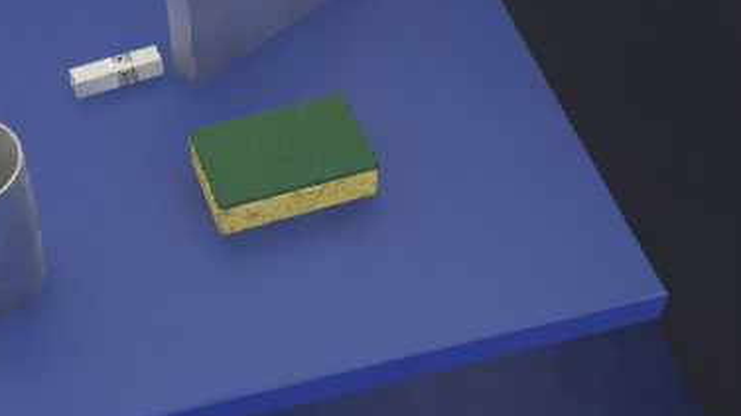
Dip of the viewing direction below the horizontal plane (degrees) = 50
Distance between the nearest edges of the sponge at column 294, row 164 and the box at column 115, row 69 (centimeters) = 8.9
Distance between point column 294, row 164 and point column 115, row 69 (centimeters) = 16.9
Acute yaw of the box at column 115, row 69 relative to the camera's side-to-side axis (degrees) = 26
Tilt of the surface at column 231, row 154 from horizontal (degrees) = 0
